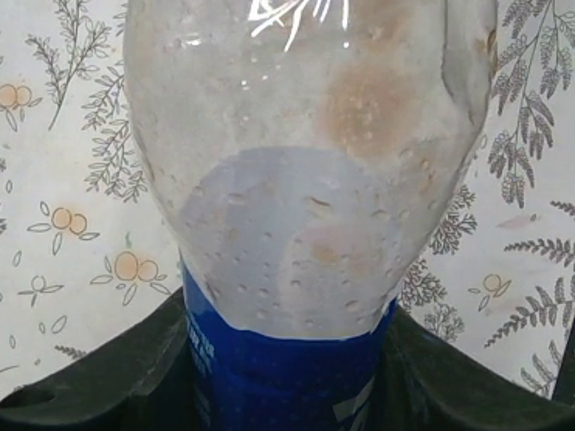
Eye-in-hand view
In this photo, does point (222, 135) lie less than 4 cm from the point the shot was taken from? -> No.
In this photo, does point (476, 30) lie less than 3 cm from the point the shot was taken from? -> No.
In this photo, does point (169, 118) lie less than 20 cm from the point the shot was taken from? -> Yes.
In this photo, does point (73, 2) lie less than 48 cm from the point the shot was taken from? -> Yes.
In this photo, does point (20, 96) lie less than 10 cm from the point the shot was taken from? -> No.
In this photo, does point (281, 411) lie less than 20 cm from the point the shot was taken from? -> Yes.
